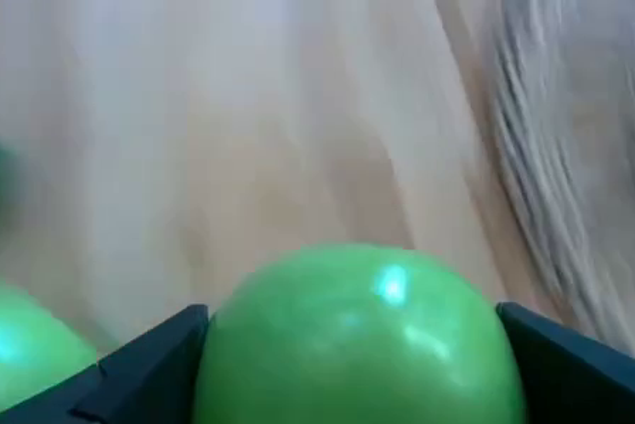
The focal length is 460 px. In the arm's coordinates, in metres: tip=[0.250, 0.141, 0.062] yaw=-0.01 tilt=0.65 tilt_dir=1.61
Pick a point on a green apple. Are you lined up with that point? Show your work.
Green apple: at (357, 376)
Going straight down, the gripper lands at: (366, 334)
Offset right in the picture ≈ -0.003 m
Offset up in the picture ≈ -0.011 m
Picture right, in the arm's axes = (cos(yaw), sin(yaw)) = (cos(-0.01), sin(-0.01)) = (1.000, -0.010)
Picture up, in the arm's axes = (-sin(yaw), cos(yaw)) = (0.010, 1.000)
Move = offset right × picture right + offset up × picture up = -0.003 × (1.000, -0.010) + (-0.011) × (0.010, 1.000) = (-0.003, -0.011) m
Target = tip + move = (0.250, 0.141) + (-0.003, -0.011) = (0.247, 0.130) m
Length of the move = √((-0.003)² + (-0.011)²) = 0.011 m
Lined up (within 0.02 m)? 0.011 < 0.02, so yes
